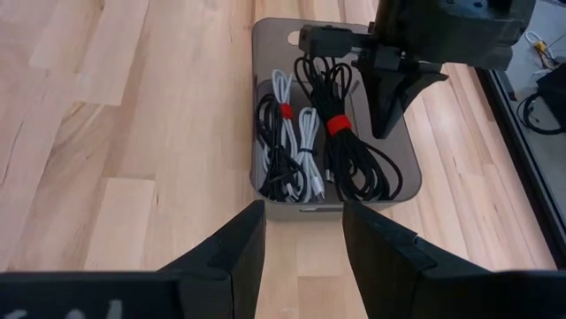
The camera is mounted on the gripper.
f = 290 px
**Question:** Am I supposed to move up or down in my camera frame to point at the grey translucent tray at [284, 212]?
**Answer:** Down

**Question:** How far is the grey translucent tray beyond where the jaws currently end, along the gripper axis? No need to be exact.
**Answer:** ~6 in

